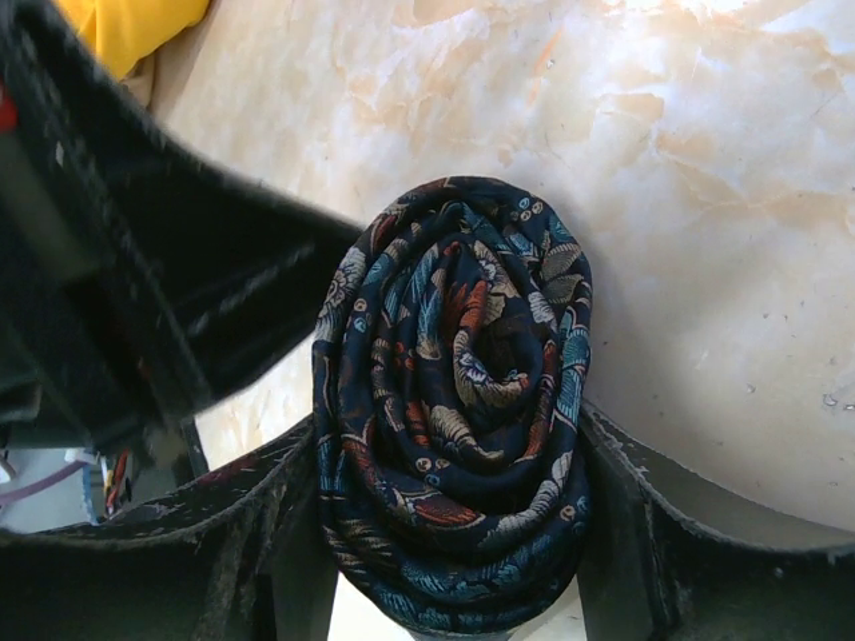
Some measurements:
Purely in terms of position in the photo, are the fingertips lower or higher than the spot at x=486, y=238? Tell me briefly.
In the photo, the fingertips appear lower than the spot at x=486, y=238.
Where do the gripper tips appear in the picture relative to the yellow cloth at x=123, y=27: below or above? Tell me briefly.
In the picture, the gripper tips are below the yellow cloth at x=123, y=27.
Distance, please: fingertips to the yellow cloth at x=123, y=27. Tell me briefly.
The gap between the jaw tips and the yellow cloth at x=123, y=27 is about 0.334 m.
